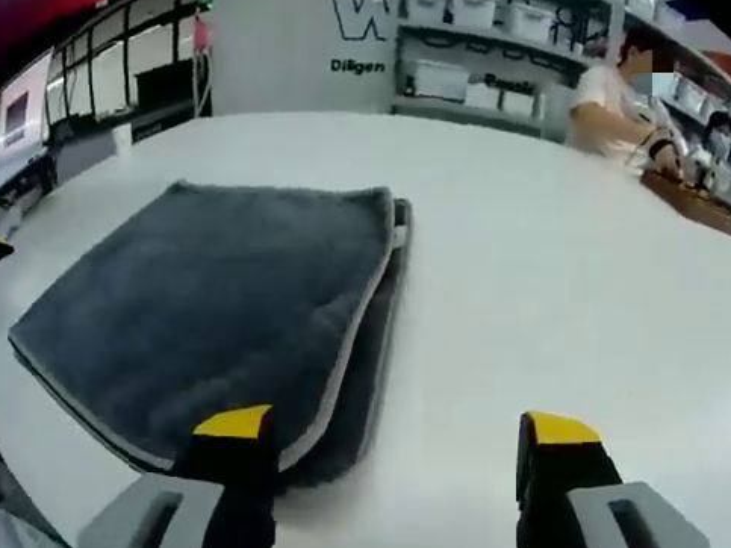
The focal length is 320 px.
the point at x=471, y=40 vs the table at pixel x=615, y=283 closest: table at pixel x=615, y=283
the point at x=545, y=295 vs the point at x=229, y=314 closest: point at x=229, y=314
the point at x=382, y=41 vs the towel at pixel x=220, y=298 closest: towel at pixel x=220, y=298
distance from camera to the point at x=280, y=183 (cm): 45.3
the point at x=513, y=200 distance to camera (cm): 43.7
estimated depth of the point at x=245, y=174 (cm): 48.9
